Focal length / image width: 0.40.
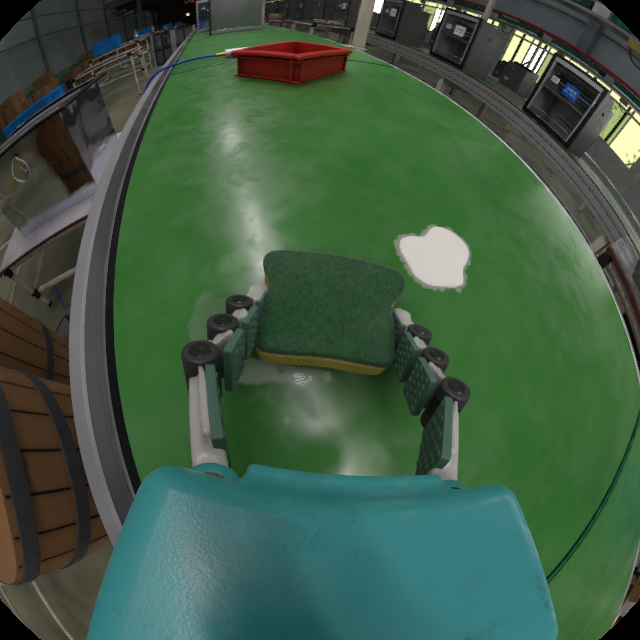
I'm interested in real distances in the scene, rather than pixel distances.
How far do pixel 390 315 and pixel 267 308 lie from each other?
71 millimetres

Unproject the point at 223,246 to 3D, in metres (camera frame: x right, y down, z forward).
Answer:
(-0.077, -0.058, 0.188)

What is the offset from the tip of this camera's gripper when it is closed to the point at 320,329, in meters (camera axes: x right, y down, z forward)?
(-0.005, 0.003, -0.012)

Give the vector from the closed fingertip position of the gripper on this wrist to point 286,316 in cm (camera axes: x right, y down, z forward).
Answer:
(-2.4, -0.4, -1.1)

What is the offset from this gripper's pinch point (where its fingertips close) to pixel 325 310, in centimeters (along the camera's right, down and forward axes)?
(-0.2, -0.7, -0.8)

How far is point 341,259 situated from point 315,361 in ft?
0.212

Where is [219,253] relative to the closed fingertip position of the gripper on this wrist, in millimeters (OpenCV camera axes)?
(-84, -54, 36)

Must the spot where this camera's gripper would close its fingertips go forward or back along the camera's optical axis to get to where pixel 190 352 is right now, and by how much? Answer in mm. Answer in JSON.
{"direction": "back", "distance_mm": 66}

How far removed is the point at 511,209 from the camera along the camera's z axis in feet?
0.903

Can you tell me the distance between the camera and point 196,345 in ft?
0.289

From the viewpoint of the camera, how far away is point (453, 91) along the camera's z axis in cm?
192.5

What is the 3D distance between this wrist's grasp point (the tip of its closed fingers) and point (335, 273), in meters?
0.030

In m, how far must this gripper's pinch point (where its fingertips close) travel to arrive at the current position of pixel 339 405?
0.053

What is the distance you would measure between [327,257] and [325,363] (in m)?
0.065

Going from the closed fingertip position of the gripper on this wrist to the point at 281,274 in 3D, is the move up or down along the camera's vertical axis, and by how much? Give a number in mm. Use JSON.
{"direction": "up", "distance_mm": 29}

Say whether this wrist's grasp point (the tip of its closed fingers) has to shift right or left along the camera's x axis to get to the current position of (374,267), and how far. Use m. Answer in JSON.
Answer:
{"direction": "right", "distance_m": 0.029}

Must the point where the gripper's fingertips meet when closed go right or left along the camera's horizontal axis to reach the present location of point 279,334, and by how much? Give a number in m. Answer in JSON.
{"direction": "left", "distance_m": 0.027}

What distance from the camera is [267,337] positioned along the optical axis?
13.3 centimetres

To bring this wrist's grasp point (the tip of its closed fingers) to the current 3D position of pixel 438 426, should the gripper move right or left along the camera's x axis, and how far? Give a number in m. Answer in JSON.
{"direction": "right", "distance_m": 0.037}

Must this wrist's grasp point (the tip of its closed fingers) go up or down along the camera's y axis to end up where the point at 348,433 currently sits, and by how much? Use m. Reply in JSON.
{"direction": "down", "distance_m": 0.069}
